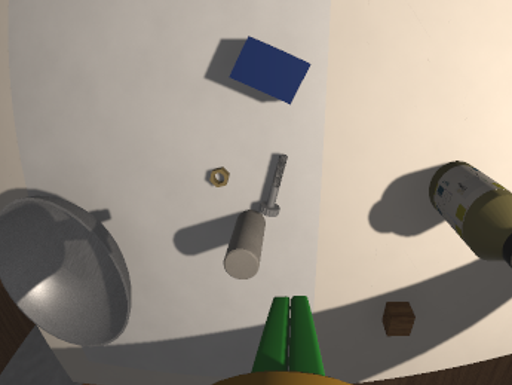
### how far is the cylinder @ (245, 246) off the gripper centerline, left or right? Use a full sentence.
To be in line with the cylinder @ (245, 246), the fingertips should slide 4.0cm left.

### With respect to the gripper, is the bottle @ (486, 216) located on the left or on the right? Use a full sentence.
To line up with the bottle @ (486, 216), the gripper must shift right.

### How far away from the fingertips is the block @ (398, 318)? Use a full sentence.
The distance separating the block @ (398, 318) from the fingertips is 25.6cm.

